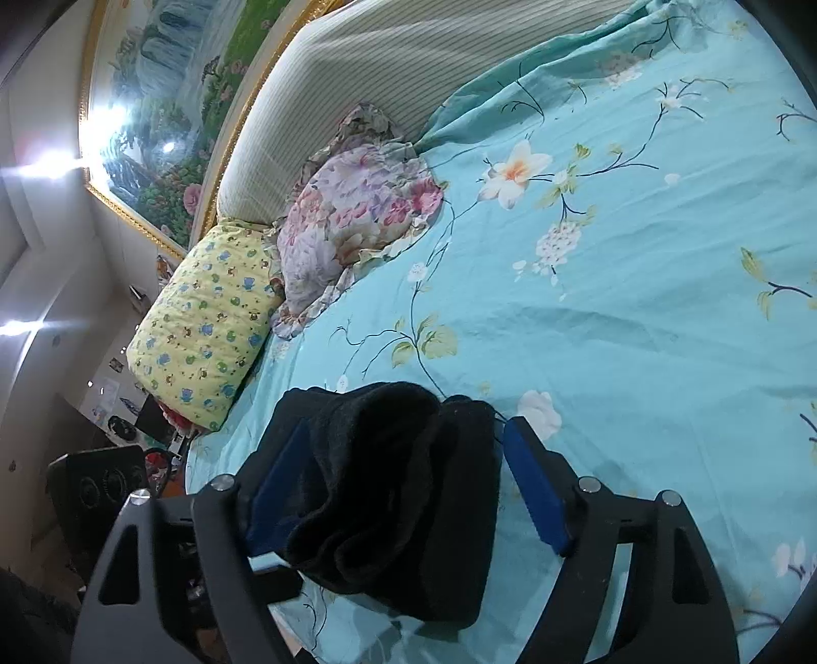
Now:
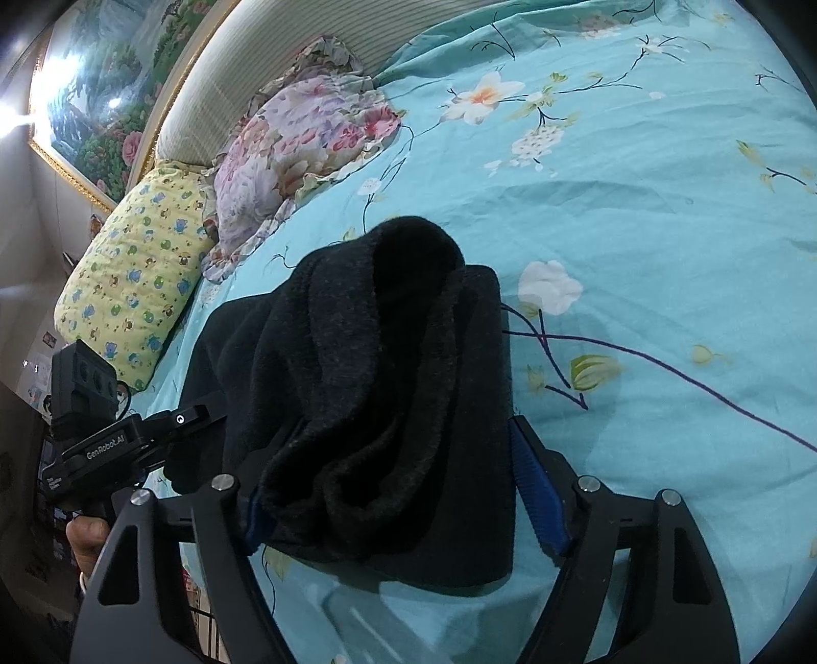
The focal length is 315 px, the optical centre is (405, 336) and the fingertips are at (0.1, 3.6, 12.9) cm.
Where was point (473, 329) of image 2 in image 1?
[457, 456]
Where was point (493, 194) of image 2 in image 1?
[513, 311]
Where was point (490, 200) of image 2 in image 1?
[510, 317]
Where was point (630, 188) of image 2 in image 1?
[623, 322]
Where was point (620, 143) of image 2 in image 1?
[628, 255]
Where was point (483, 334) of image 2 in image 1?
[465, 461]
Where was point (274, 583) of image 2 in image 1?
[327, 605]
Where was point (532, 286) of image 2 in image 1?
[528, 411]
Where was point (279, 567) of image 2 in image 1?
[331, 594]
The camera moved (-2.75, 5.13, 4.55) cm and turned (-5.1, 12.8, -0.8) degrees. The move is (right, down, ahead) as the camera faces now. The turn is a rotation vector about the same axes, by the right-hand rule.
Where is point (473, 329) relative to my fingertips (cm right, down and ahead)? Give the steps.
Same point in image 1: (457, 456)
Lens distortion: too large to triangulate
Depth by eye ≈ 11.4 cm
Right of the camera = (x - centre x) · depth / focal length = (473 - 405) · 11.4 / 315 = 2.5 cm
Down from the camera = (y - centre y) · depth / focal length = (329 - 336) · 11.4 / 315 = -0.3 cm
Offset = (right, down, depth) - fingertips = (2.5, -0.3, 11.4) - (0.1, 3.6, 12.9) = (2.4, -3.9, -1.5) cm
Would closing now pinch that exact spot? no
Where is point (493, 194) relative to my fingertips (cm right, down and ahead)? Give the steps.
Same point in image 1: (513, 311)
Lens distortion: too large to triangulate
Depth by eye ≈ 18.1 cm
Right of the camera ≈ 5.6 cm
Down from the camera ≈ -9.1 cm
Offset = (right, down, depth) - fingertips = (5.6, -9.1, 18.1) - (0.1, 3.6, 12.9) = (5.5, -12.7, 5.2) cm
Would closing now pinch that exact spot? no
